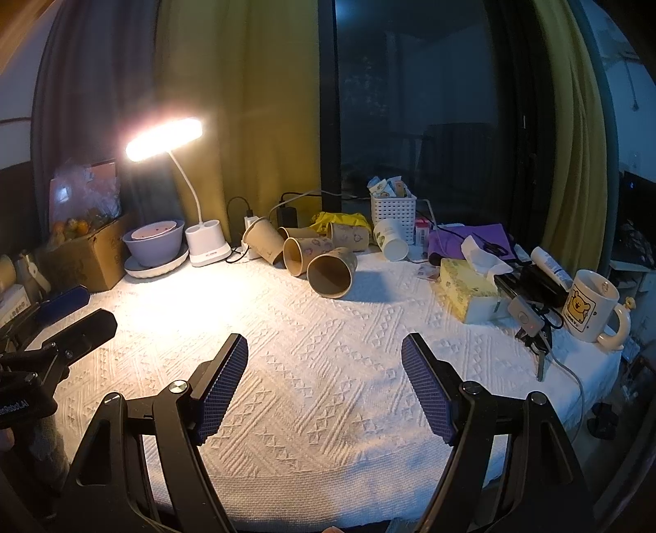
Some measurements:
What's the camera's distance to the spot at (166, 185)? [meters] 0.515 m.
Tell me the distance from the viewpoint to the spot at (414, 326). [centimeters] 32.4 cm.
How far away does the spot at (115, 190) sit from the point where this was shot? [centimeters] 45.2 cm.
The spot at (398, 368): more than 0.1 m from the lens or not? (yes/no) Yes.
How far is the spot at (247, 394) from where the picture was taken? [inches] 8.7 in.
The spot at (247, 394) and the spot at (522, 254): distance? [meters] 0.569 m.
